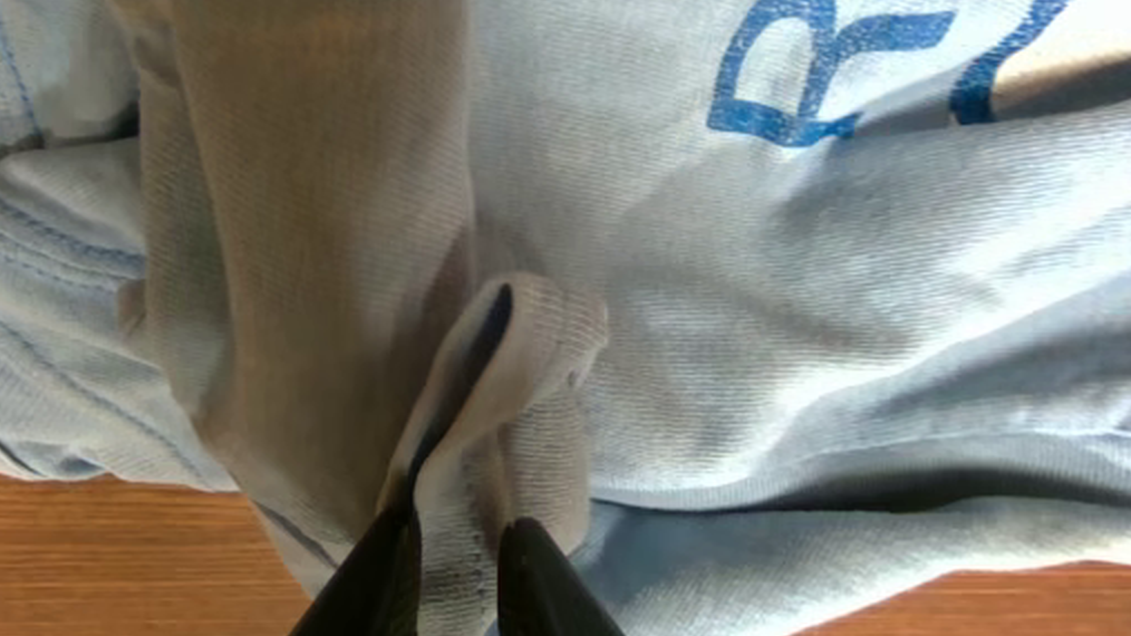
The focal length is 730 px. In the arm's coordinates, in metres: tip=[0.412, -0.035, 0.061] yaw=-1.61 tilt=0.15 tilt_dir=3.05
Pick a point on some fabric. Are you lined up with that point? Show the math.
Fabric: pixel (563, 206)
Going straight down, the gripper lands at: (463, 274)
Gap right in the image ≈ 0.018 m
Gap up in the image ≈ 0.019 m
Image right, in the arm's axes = (cos(yaw), sin(yaw)) = (cos(-1.61), sin(-1.61)) = (-0.039, -0.999)
Image up, in the arm's axes = (-sin(yaw), cos(yaw)) = (0.999, -0.039)
Move = gap right × image right + gap up × image up = 0.018 × (-0.039, -0.999) + 0.019 × (0.999, -0.039) = (0.018, -0.019) m
New position = tip + move = (0.412, -0.035) + (0.018, -0.019) = (0.430, -0.054) m
Length of the move = √(0.018² + (-0.019)²) = 0.026 m
Lined up (within 0.02 m)? 0.026 ≥ 0.02, so no
